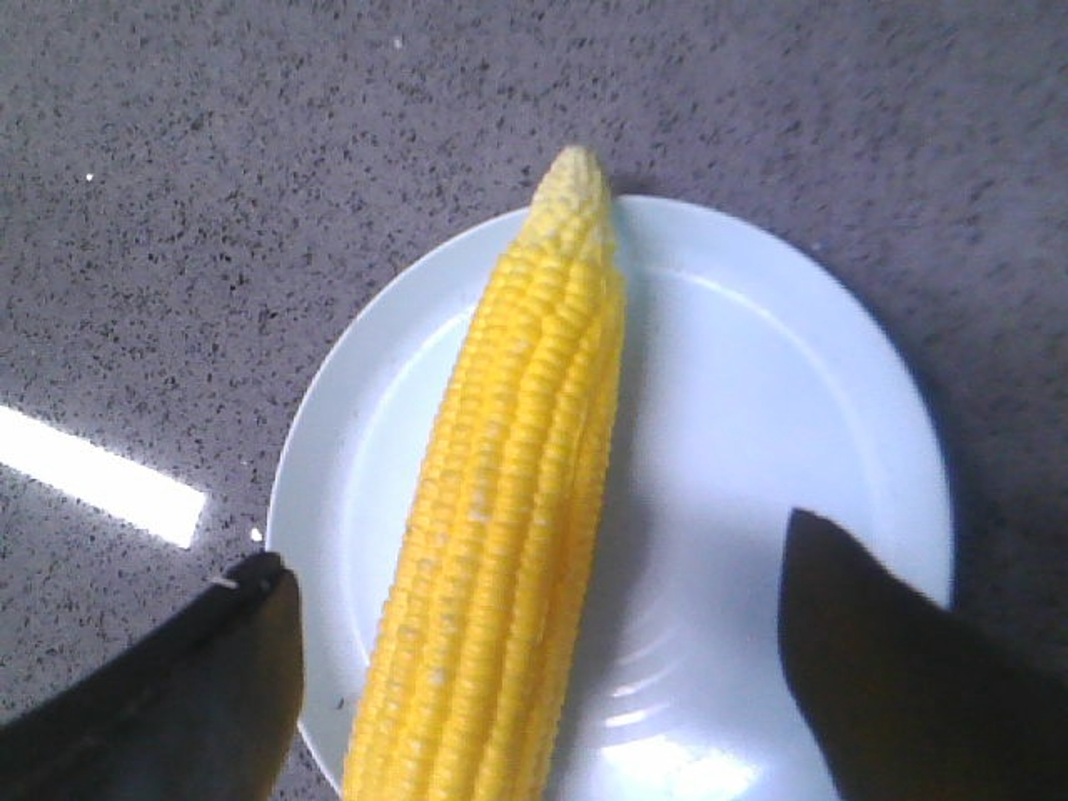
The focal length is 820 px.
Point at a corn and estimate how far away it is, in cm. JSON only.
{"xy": [461, 701], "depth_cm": 18.1}
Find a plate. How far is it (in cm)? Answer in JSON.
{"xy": [770, 401], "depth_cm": 21.5}
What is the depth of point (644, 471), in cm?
22.5
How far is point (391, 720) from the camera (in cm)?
18.4
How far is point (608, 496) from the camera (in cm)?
22.7
